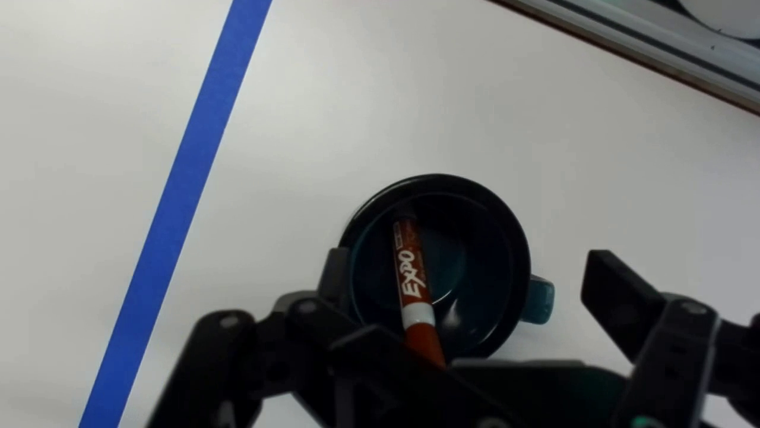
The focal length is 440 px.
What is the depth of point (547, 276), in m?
0.323
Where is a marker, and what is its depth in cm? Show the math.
Location: (411, 267)
Edge pixels: (399, 297), (429, 291)
Span in the image = √((429 - 399)² + (297 - 291)²) = 31 px
True span ≈ 1.6 cm
Depth = focal length · true span / span in the image = 440 · 1.6 / 31 = 22.7 cm
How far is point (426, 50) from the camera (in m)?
0.304
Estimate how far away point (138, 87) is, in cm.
28.6
